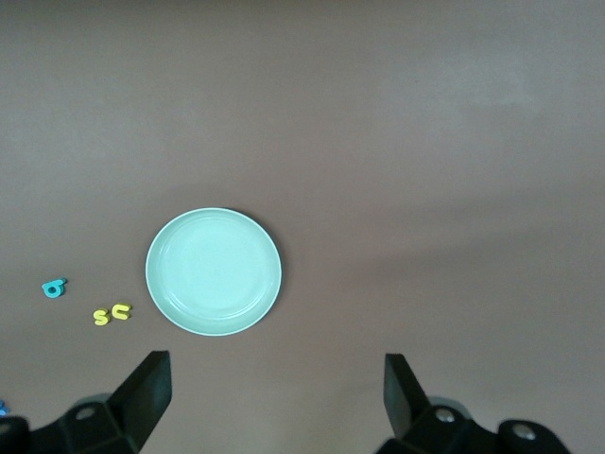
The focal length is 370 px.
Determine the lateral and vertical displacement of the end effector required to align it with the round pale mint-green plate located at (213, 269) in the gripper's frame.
12.6cm to the left; 4.9cm down

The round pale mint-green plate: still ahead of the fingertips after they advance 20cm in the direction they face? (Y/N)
Y

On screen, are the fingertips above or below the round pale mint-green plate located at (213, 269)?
below

